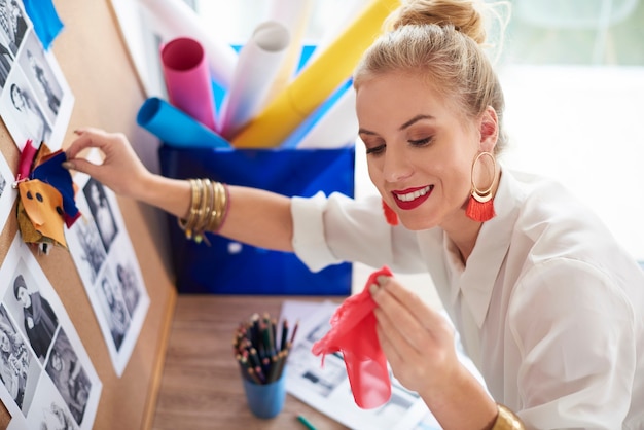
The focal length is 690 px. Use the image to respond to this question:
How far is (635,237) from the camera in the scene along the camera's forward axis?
1.43 m

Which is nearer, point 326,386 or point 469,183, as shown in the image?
point 469,183

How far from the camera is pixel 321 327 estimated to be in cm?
121

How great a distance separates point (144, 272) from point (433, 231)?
18.9 inches

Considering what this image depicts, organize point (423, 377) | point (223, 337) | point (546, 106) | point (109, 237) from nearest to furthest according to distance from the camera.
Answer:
point (423, 377)
point (109, 237)
point (223, 337)
point (546, 106)

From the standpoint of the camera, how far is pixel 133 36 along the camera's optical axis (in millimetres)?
1176

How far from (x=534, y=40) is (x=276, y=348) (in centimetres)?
187

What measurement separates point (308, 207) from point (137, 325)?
0.32m

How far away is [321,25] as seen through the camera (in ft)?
6.78

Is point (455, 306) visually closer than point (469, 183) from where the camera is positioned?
No

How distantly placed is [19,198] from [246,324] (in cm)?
44

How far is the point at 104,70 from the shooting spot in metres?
1.04

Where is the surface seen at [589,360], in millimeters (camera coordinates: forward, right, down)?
(714, 279, 152)

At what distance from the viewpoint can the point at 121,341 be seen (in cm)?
99

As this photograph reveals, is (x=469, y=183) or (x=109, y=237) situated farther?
(x=109, y=237)

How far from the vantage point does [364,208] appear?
1.06 m

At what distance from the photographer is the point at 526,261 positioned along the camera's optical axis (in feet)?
2.71

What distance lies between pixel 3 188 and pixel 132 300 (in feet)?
1.22

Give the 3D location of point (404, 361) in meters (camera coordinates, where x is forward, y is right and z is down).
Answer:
(0.66, 0.08, 0.14)

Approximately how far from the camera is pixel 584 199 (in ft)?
4.89

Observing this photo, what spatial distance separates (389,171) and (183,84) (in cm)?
46

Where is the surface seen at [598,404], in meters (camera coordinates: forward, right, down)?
(0.71, 0.28, 0.20)

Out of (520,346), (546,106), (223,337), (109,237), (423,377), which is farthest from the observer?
(546,106)
